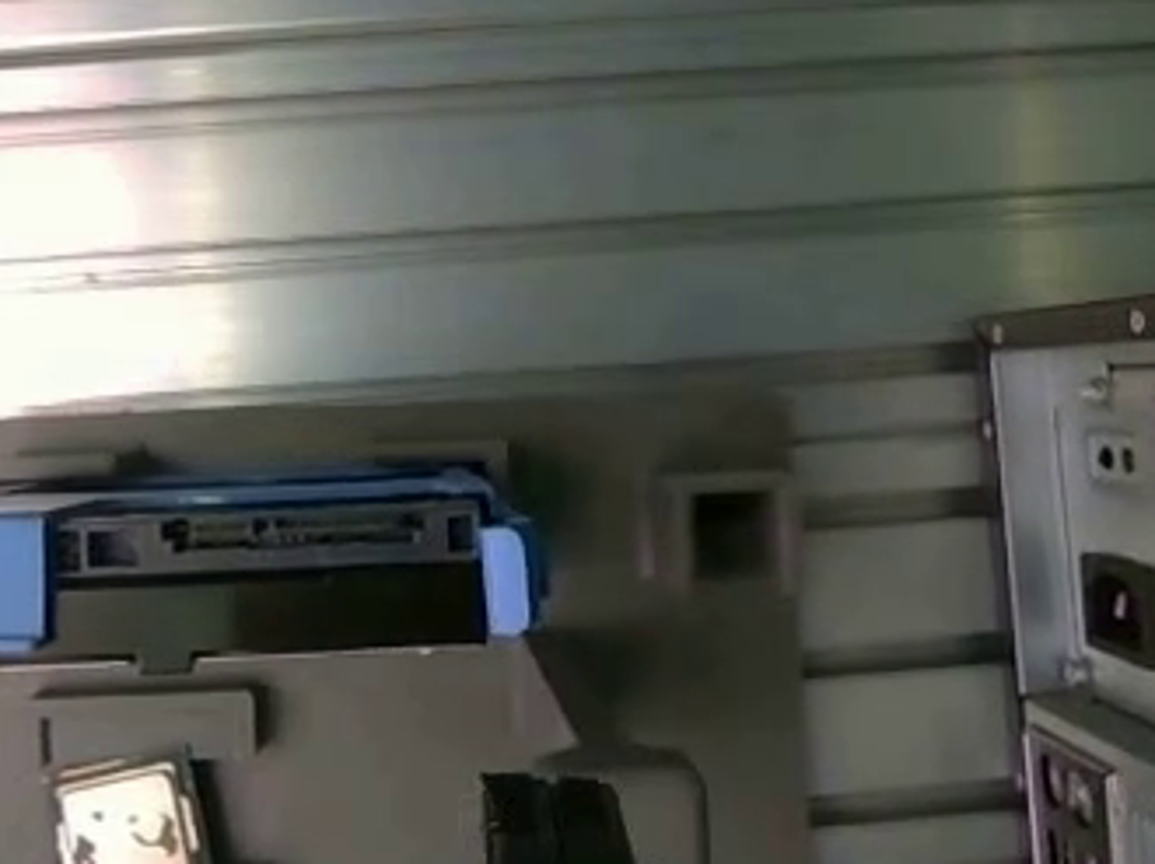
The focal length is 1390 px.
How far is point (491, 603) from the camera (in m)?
0.21
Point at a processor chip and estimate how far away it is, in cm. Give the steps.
Position in the image: (127, 827)
Opposite edges: (56, 846), (197, 818)
Span in the image = √((197 - 56)² + (846 - 818)²) = 144 px
True span ≈ 3.6 cm
Depth = focal length · true span / span in the image = 1390 · 3.6 / 144 = 34.8 cm
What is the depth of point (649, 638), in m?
0.37
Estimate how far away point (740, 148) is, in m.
0.38
